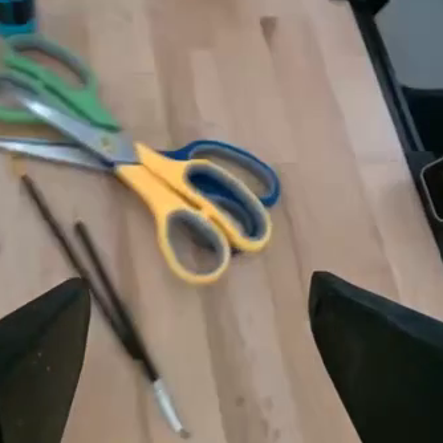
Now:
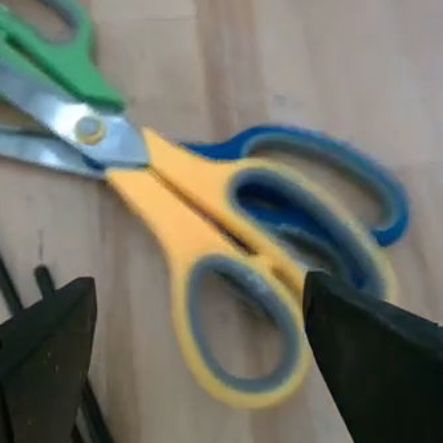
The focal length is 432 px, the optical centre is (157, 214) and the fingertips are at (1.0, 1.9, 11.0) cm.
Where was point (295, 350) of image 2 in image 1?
[221, 257]
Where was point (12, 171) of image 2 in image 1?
[54, 167]
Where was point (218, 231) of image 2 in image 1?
[180, 198]
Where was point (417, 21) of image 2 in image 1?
[285, 78]
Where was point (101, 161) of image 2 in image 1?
[112, 161]
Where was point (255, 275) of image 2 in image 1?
[201, 220]
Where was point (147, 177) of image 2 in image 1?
[139, 169]
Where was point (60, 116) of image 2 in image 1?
[85, 135]
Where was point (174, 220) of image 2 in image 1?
[156, 193]
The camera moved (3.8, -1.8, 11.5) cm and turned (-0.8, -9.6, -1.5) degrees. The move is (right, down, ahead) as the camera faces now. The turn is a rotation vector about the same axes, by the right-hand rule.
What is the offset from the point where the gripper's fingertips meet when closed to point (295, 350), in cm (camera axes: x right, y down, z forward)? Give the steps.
In image 1: (221, 257)
Lens distortion: small
With the camera's turn undone = (221, 257) rotated by (0.8, 9.6, 1.5) degrees = (296, 255)
Shift in y = 255 - 350 = -95 px
Pixels from centre = 255 - 214 = 41 px
Depth = (focal length * move down - pixels from centre * move ahead) / shift = (432 * (-1.8) - 41 * 11.5) / (-95) = (-777.6 - 471.5) / (-95) = -1249.1 / (-95) = 13.1 cm
Right of the camera = (x - centre x) * depth / focal length = (295 - 157) * 13.1 / 432 = 4.2 cm
Down from the camera = (y - centre y) * depth / focal length = (350 - 214) * 13.1 / 432 = 4.1 cm
From the fingertips = (right, down, depth) - fingertips = (4.2, 4.1, 13.1) - (1.0, 1.9, 11.0) = (3.2, 2.2, 2.1) cm
If I closed now, would that point be between the fingertips? no
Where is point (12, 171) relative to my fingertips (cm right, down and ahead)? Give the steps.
In image 1: (54, 167)
Lens distortion: small
With the camera's turn undone = (54, 167) rotated by (0.8, 9.6, 1.5) degrees = (129, 160)
Shift in x = 129 - 12 = 117 px
Pixels from centre = 129 - 157 = -28 px
Depth = (focal length * move right - pixels from centre * move ahead) / shift = (432 * 3.8 - (-28) * 11.5) / 117 = (1641.6 - (-322)) / 117 = 1963.6 / 117 = 16.8 cm
Right of the camera = (x - centre x) * depth / focal length = (12 - 157) * 16.8 / 432 = -5.6 cm
Down from the camera = (y - centre y) * depth / focal length = (171 - 214) * 16.8 / 432 = -1.7 cm
From the fingertips = (right, down, depth) - fingertips = (-5.6, -1.7, 16.8) - (1.0, 1.9, 11.0) = (-6.6, -3.6, 5.8) cm
If I closed now, would that point be between the fingertips? no
